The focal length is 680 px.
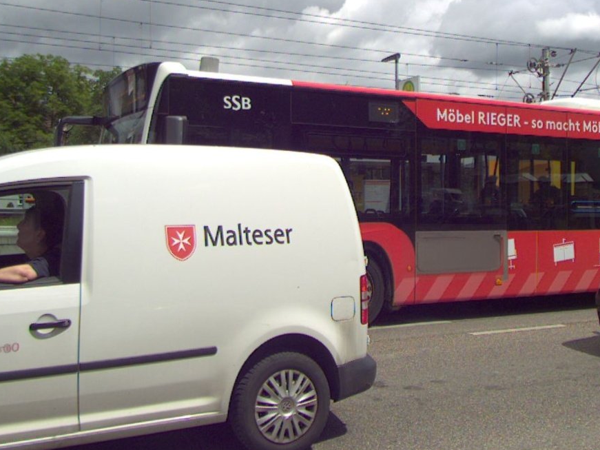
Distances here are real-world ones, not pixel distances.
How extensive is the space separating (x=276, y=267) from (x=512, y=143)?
9.25 m

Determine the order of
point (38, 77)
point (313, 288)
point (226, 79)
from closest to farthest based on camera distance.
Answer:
point (313, 288) < point (226, 79) < point (38, 77)

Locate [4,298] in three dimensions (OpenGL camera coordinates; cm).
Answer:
(-146, -35, -330)

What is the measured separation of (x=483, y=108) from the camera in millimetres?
9044

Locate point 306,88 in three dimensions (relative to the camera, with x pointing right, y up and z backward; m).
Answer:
(0.07, 1.51, -7.76)

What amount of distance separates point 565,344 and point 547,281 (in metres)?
2.41

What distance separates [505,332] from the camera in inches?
312

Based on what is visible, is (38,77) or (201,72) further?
(38,77)

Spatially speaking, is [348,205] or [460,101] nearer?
[348,205]

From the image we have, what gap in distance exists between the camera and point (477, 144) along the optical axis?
11.2 metres

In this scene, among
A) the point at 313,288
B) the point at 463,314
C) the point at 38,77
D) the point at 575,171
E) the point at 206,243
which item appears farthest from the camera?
the point at 38,77

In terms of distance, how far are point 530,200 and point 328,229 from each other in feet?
30.3

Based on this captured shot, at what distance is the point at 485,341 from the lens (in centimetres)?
753

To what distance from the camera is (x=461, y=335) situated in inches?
307

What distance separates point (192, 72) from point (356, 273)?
410 centimetres

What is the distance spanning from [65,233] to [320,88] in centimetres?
475

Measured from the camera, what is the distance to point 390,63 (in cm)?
1587

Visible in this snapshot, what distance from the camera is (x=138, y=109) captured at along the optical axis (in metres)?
6.77

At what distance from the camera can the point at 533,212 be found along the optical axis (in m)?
12.3

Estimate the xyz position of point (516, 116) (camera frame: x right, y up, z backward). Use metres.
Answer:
(2.95, 1.43, -9.34)

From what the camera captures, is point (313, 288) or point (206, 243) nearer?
point (206, 243)

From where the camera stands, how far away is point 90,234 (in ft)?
11.5

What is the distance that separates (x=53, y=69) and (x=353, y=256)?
2043 inches
